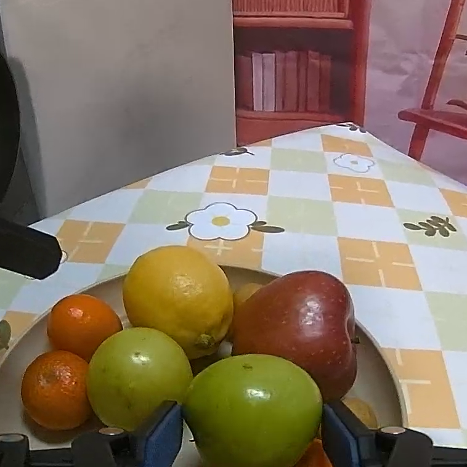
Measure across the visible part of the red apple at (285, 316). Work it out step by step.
Physical size ≈ 5.3 cm
Edge pixels: (248, 297), (356, 352)
Apparent size = √((356 - 248)² + (352 - 297)²) = 121 px
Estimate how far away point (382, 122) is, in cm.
69.7
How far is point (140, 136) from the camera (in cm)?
109.1
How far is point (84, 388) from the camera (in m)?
0.192
